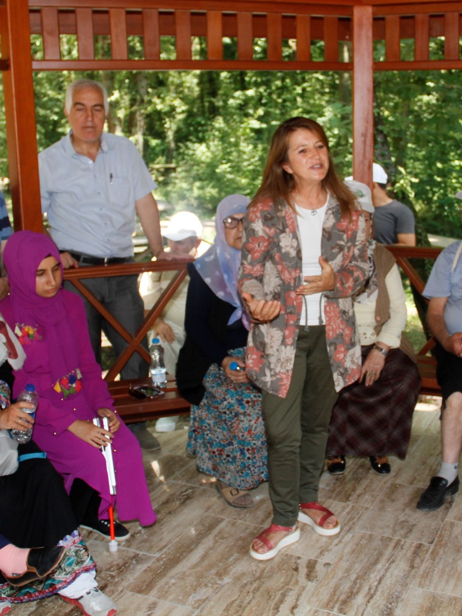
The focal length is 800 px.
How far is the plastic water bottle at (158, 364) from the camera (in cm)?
437.5
